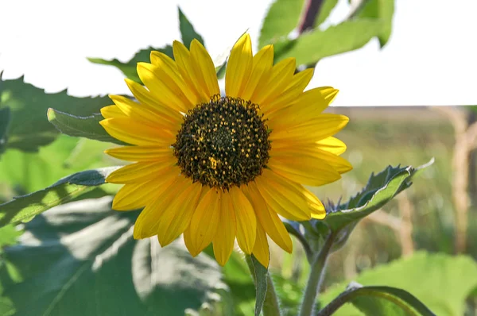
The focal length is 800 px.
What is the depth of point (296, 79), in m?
0.322
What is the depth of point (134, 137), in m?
0.323
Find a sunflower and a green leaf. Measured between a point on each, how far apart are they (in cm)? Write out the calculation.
Sunflower: pixel (224, 150), depth ≈ 34.2 cm
Green leaf: pixel (372, 196), depth ≈ 31.6 cm
Gap across the image ≈ 6.2 cm
Depth gap = 34.2 - 31.6 = 2.6 cm
Straight-line distance = sqrt(gap across the image^2 + depth gap^2) = sqrt(6.2^2 + 2.6^2) = 6.7 cm
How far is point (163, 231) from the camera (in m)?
0.321
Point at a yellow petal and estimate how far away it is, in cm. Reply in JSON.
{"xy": [310, 156], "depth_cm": 32.2}
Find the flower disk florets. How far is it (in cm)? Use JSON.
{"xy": [222, 143], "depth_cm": 34.5}
